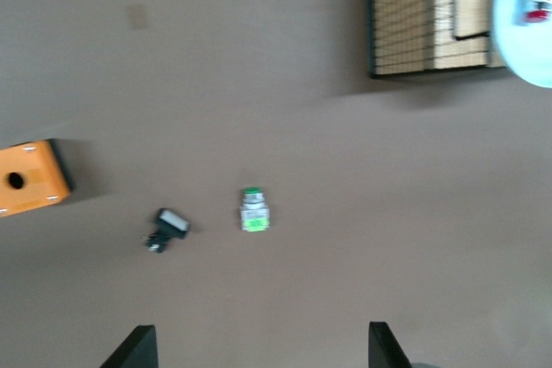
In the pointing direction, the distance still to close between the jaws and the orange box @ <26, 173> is 27.2 centimeters.
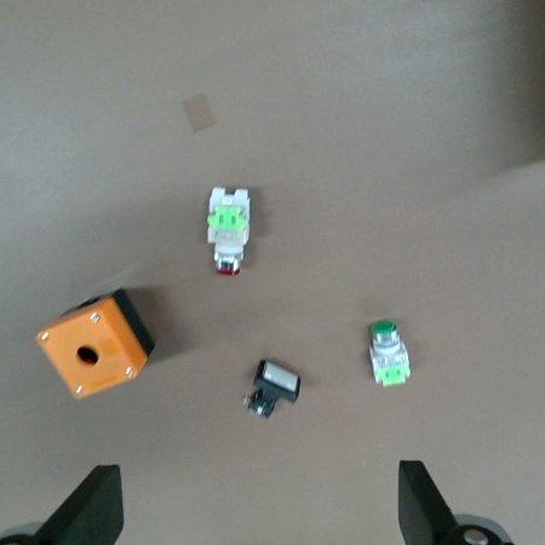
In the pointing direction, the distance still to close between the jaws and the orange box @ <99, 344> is 28.3 centimeters.
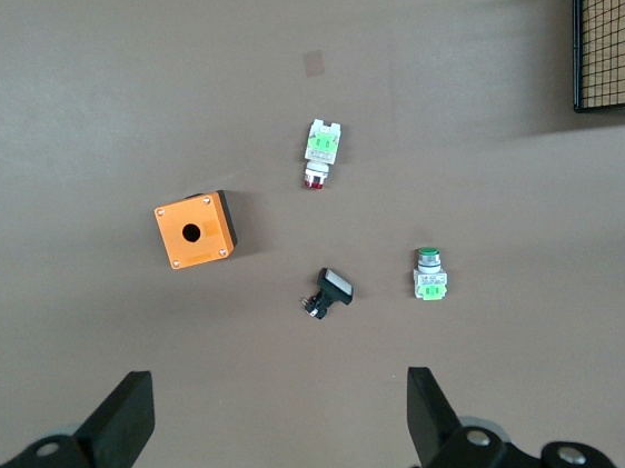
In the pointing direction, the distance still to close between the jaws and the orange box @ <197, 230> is 35.5 centimeters.
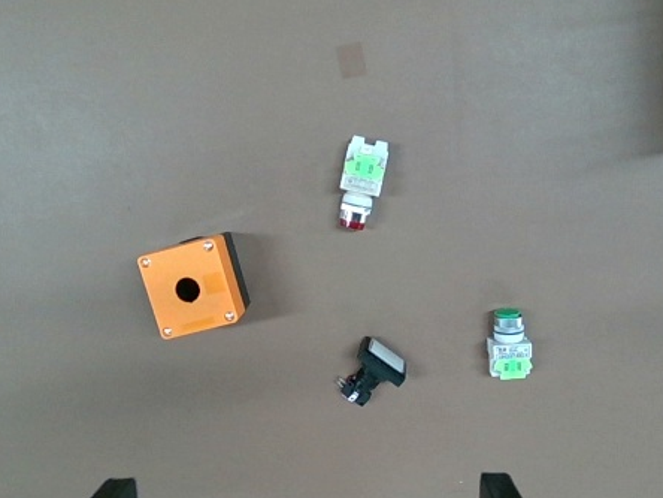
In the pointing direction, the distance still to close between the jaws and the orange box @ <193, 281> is 35.5 centimeters.
